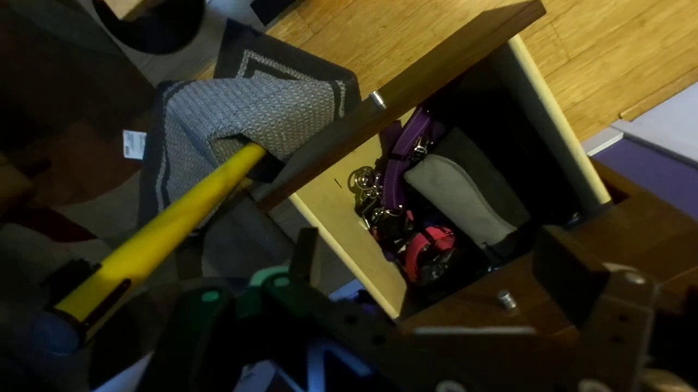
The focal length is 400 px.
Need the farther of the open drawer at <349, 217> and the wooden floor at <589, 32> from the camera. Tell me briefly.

Probably the wooden floor.

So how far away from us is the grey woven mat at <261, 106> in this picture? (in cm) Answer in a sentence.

It's 118.2 cm away.

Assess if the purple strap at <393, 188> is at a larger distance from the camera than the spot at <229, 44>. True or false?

False

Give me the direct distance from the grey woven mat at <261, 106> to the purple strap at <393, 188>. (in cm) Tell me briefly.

73.8 cm

